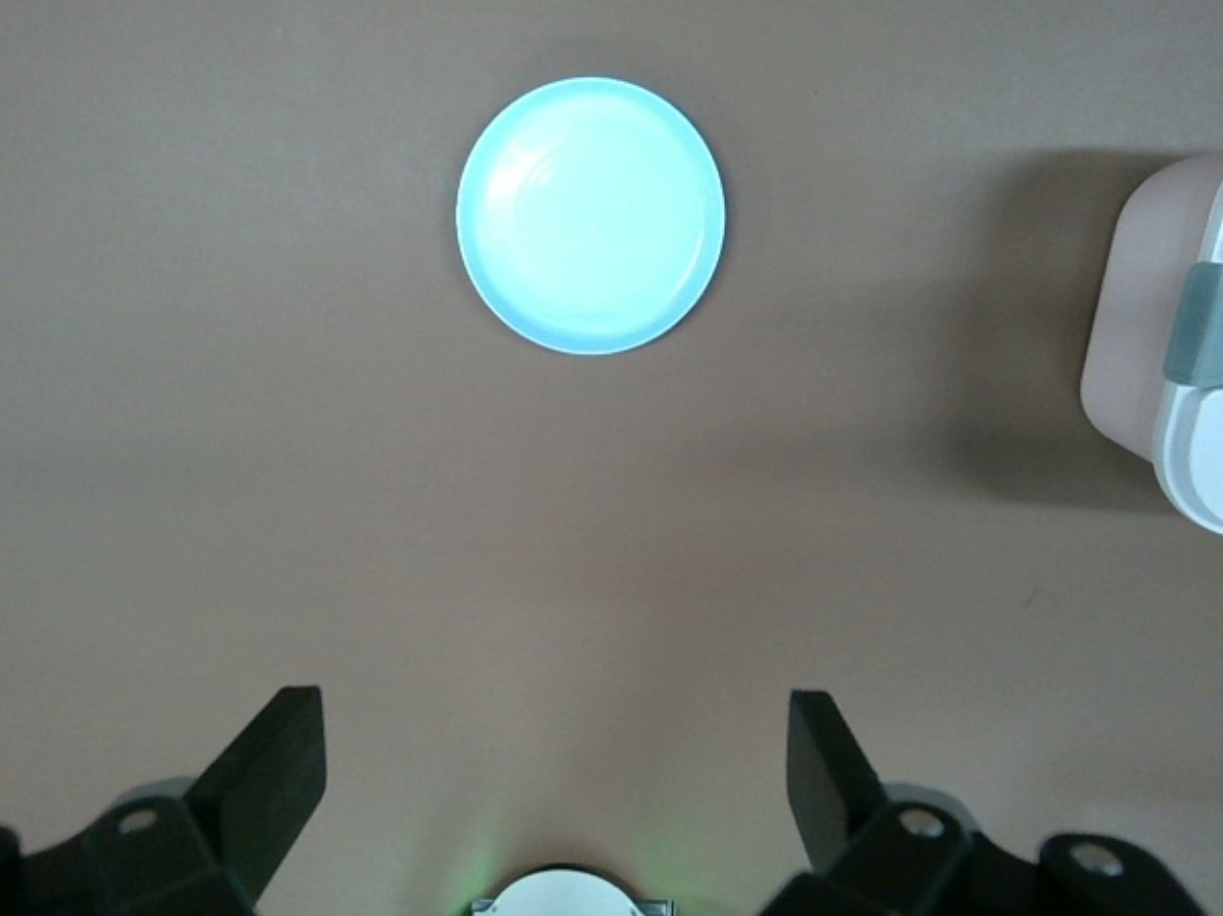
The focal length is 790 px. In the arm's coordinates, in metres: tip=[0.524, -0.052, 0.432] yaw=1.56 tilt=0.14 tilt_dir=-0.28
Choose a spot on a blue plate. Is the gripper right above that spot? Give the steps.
Blue plate: at (591, 194)
Where the gripper would land: (612, 387)
Offset right in the picture: about -0.011 m
Offset up in the picture: about 0.138 m
Picture right, in the arm's axes = (cos(yaw), sin(yaw)) = (cos(1.56), sin(1.56)) = (0.011, 1.000)
Picture up, in the arm's axes = (-sin(yaw), cos(yaw)) = (-1.000, 0.011)
Move = offset right * picture right + offset up * picture up = -0.011 * (0.011, 1.000) + 0.138 * (-1.000, 0.011) = (-0.138, -0.009) m
Goal = tip + move = (0.524, -0.052) + (-0.138, -0.009) = (0.386, -0.061) m
Distance to move = sqrt((-0.138)^2 + (-0.009)^2) = 0.138 m
Lined up (within 0.02 m)? 0.138 >= 0.02, so no
